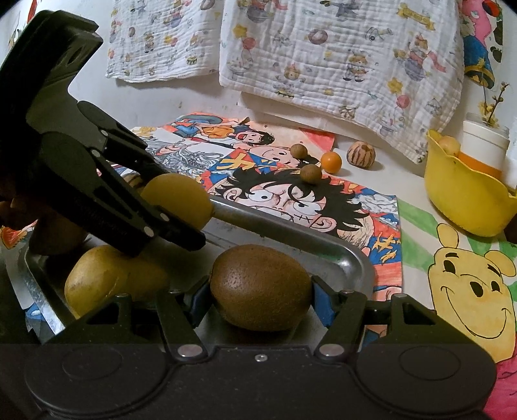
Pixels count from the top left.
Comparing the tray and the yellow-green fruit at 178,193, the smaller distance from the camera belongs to the yellow-green fruit.
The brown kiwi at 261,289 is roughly 54 mm across.
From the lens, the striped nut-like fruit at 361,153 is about 377 mm away.
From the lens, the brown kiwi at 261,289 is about 114 mm away.
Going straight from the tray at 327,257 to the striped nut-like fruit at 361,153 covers 251 mm.
